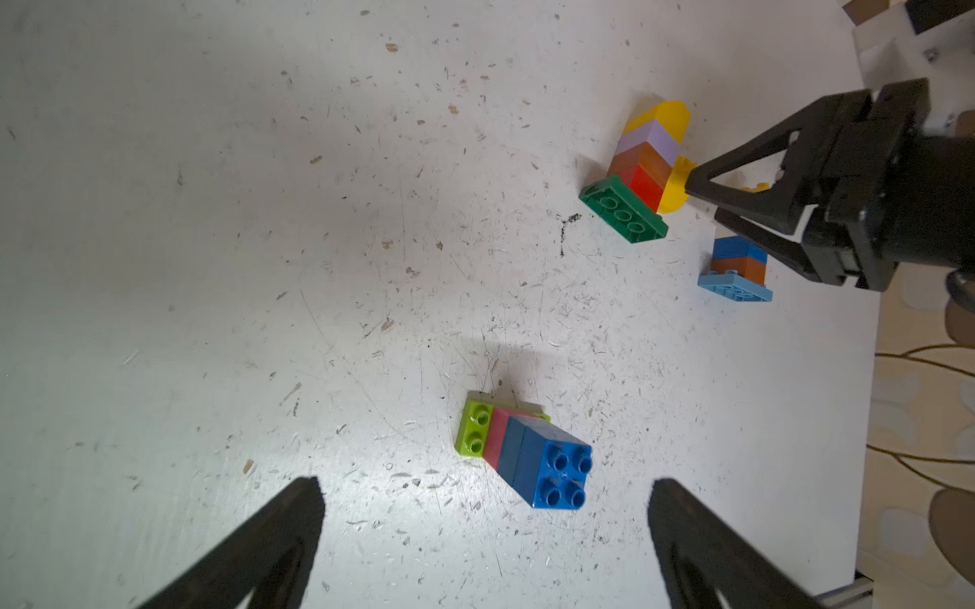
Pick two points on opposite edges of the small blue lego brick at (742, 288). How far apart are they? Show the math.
Actual size ≈ 6.6 cm
Edges: (707, 274), (771, 300)
Size in pixels = √((771 - 707)² + (300 - 274)²) = 69 px
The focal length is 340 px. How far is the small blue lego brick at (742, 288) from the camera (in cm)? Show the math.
Distance = focal length × actual size / size in pixels = 340 × 6.6 / 69 = 32.5 cm
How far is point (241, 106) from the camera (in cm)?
16.7
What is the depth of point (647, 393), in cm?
29.2
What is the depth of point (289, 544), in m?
0.080
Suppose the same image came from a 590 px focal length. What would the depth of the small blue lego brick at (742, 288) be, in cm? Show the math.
Distance = focal length × actual size / size in pixels = 590 × 6.6 / 69 = 56.4 cm
